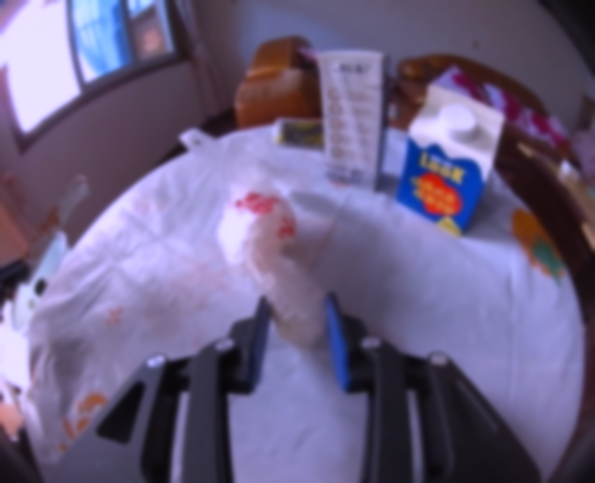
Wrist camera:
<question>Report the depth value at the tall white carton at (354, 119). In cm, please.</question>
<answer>Measured from the camera, the tall white carton at (354, 119) is 17.1 cm away.</answer>
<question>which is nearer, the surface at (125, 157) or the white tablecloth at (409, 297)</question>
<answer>From the camera's viewpoint, the closer of the surface at (125, 157) and the white tablecloth at (409, 297) is the white tablecloth at (409, 297).</answer>
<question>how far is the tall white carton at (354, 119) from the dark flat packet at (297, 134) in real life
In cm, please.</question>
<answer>In the real scene, the dark flat packet at (297, 134) and the tall white carton at (354, 119) are separated by 11.7 cm, point to point.</answer>
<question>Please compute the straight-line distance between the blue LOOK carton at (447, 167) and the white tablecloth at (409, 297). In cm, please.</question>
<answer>Measured in 3D, the distance from the blue LOOK carton at (447, 167) to the white tablecloth at (409, 297) is 10.4 cm.</answer>
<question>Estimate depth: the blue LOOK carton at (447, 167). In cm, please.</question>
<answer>The z-distance from the camera to the blue LOOK carton at (447, 167) is 14.3 cm.</answer>
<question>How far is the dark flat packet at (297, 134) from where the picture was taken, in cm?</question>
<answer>In this image, the depth of the dark flat packet at (297, 134) is roughly 27.2 cm.</answer>
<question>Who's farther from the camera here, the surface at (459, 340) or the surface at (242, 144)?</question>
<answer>Of the surface at (459, 340) and the surface at (242, 144), the one sitting further away is the surface at (242, 144).</answer>
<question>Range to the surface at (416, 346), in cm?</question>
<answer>The camera sees the surface at (416, 346) at a depth of 11.4 cm.</answer>
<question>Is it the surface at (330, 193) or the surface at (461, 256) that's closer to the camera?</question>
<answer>For the surface at (330, 193) versus the surface at (461, 256), closer to the camera is the surface at (461, 256).</answer>
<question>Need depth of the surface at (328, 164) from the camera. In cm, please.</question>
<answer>The surface at (328, 164) sits 21.9 cm from the camera.</answer>
